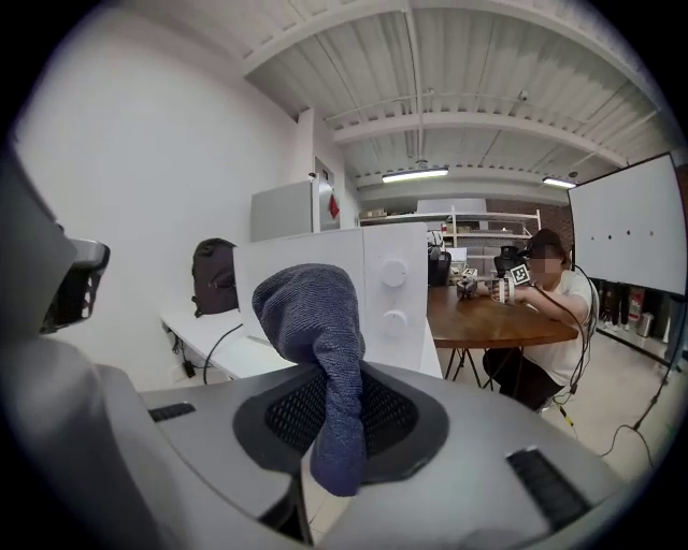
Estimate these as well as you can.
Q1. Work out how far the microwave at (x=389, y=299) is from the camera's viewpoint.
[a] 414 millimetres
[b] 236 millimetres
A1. b

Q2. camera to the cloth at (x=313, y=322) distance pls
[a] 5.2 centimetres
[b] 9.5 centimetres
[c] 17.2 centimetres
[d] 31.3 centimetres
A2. b

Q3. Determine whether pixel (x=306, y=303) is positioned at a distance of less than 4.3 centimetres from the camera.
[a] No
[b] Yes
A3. a

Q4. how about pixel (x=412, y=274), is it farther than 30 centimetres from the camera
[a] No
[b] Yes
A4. a

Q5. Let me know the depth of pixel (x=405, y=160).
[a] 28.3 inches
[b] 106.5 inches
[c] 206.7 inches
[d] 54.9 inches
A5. b

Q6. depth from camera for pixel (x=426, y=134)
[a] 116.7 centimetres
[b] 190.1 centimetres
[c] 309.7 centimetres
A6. b

